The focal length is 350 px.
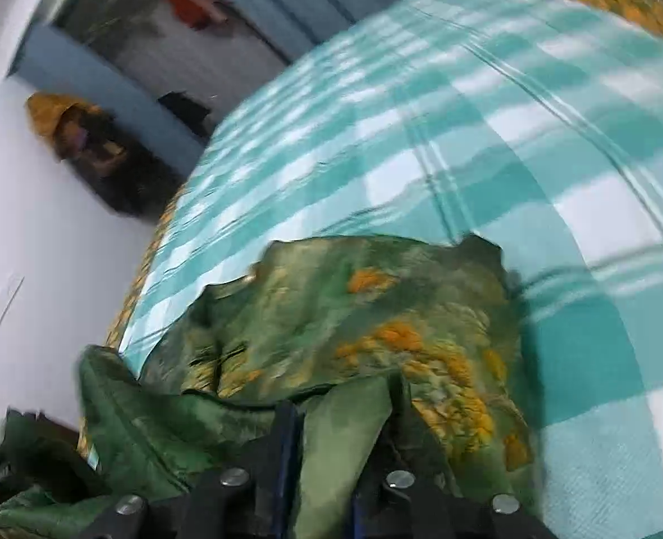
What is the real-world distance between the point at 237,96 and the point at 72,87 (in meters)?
2.045

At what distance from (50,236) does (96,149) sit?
637 mm

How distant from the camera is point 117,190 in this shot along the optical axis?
203.4 centimetres

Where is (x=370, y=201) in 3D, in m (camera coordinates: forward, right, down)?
(0.374, 0.043, -0.075)

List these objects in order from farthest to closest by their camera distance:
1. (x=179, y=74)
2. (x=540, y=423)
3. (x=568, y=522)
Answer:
(x=179, y=74) → (x=540, y=423) → (x=568, y=522)

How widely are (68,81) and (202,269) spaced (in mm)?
2450

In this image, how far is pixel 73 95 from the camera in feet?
5.730

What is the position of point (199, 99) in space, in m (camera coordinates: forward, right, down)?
(3.502, -1.486, -2.039)

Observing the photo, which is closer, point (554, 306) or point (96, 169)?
point (554, 306)

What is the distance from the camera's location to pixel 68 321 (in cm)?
163.3

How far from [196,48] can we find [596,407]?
416.3 centimetres

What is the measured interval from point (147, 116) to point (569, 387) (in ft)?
9.025

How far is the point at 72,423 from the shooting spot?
1.395 m

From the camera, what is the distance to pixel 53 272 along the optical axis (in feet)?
5.403

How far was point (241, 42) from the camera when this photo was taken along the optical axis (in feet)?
9.885

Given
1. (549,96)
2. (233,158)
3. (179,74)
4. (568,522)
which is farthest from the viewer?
(179,74)

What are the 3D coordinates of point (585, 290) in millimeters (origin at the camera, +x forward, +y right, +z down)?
(172, 156, 6)

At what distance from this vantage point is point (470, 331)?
150 millimetres

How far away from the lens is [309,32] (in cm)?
179.4

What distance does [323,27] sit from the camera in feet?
5.791

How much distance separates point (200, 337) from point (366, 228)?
0.219m

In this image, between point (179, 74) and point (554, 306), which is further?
point (179, 74)

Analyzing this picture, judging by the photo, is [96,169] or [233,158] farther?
[96,169]
